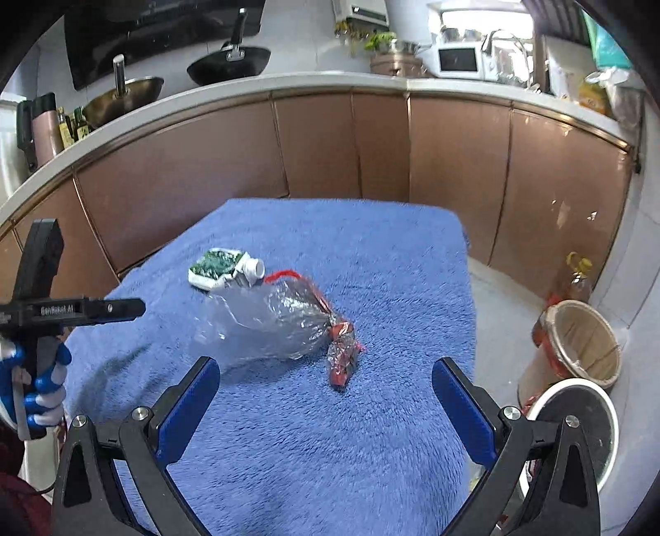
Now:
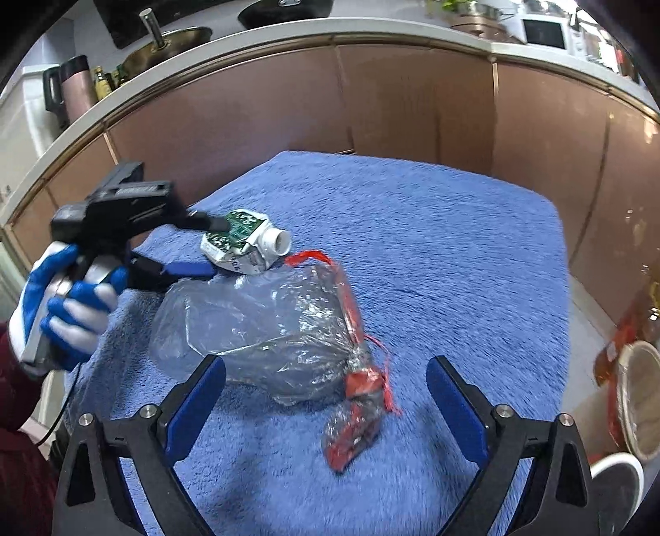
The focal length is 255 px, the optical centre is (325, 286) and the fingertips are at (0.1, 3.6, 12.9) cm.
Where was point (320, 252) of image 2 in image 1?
[289, 271]
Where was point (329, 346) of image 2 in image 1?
[316, 315]
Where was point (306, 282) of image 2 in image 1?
[283, 291]
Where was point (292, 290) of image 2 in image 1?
[278, 295]
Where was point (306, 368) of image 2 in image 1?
[305, 330]
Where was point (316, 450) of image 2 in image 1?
[321, 384]
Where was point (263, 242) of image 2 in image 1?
[246, 269]
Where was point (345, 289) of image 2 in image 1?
[314, 288]
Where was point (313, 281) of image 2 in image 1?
[288, 291]
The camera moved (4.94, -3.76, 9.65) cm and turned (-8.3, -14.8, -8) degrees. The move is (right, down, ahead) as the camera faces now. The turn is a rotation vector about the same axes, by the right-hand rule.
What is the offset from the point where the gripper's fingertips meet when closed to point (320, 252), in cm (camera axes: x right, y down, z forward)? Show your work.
Same point in image 1: (289, 271)
Lens distortion: small
Corrected for the turn = (289, 271) rotated by (8.3, 14.8, 8) degrees = (360, 233)
Parallax in x = 360 − 320 = 40 px
Pixels from centre = 360 − 325 = 35 px
Depth = (focal length × move right − pixels from centre × move ahead) ÷ parallax = (255 × 4.94 − 35 × 9.65) ÷ 40 = (1259.7 − 337.75) ÷ 40 = 921.95 ÷ 40 = 23.0 cm
Right of the camera = (x − centre x) × depth ÷ focal length = (320 − 325) × 23.0 ÷ 255 = -0.5 cm
Down from the camera = (y − centre y) × depth ÷ focal length = (252 − 286) × 23.0 ÷ 255 = -3.1 cm
Offset = (right, down, depth) − fingertips = (-0.5, -3.1, 23.0) − (0.1, 3.6, 12.9) = (-0.6, -6.7, 10.1) cm
Between the fingers? no
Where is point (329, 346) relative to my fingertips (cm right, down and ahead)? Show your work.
Same point in image 1: (316, 315)
Lens distortion: small
Corrected for the turn = (316, 315) rotated by (8.3, 14.8, 8) degrees = (381, 281)
Parallax in y = 281 − 346 = -65 px
Pixels from centre = 281 − 286 = -5 px
Depth = (focal length × move down − pixels from centre × move ahead) ÷ parallax = (255 × (-3.76) − (-5) × 9.65) ÷ (-65) = (-958.8 − (-48.25)) ÷ (-65) = -910.55 ÷ (-65) = 14.0 cm
Right of the camera = (x − centre x) × depth ÷ focal length = (329 − 325) × 14.0 ÷ 255 = 0.2 cm
Down from the camera = (y − centre y) × depth ÷ focal length = (346 − 286) × 14.0 ÷ 255 = 3.3 cm
Offset = (right, down, depth) − fingertips = (0.2, 3.3, 14.0) − (0.1, 3.6, 12.9) = (0.1, -0.3, 1.1) cm
Between the fingers? maybe
